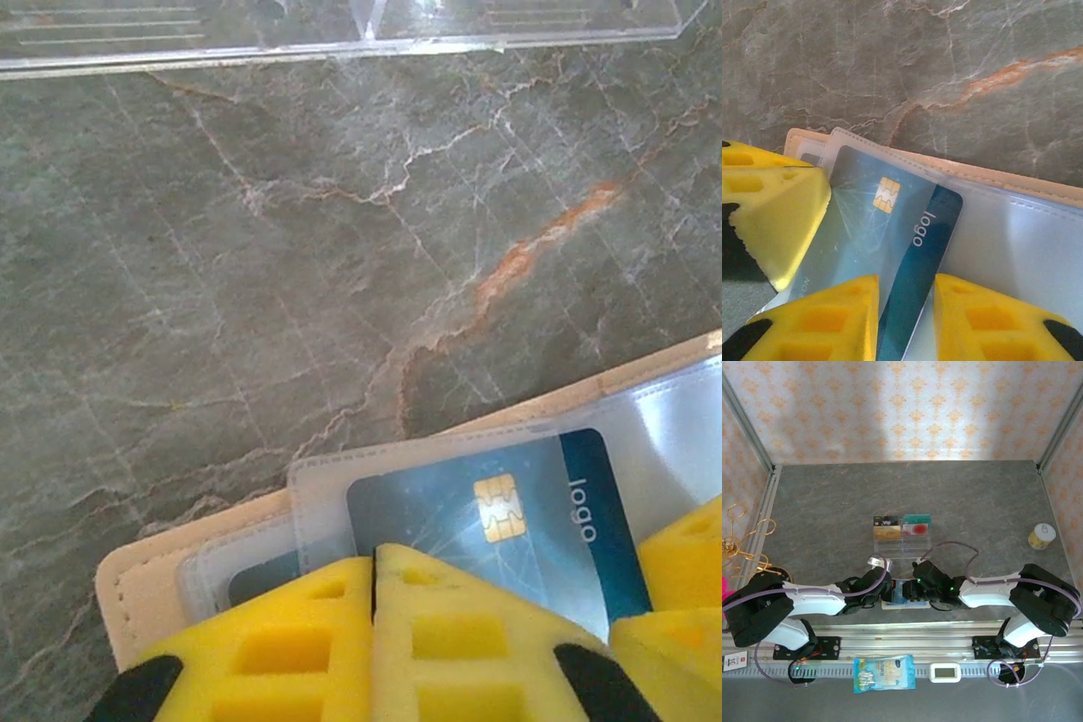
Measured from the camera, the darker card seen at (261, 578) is 9.4 centimetres away.
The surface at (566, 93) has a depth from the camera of 14.3 centimetres.
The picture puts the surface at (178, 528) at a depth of 9.5 centimetres.
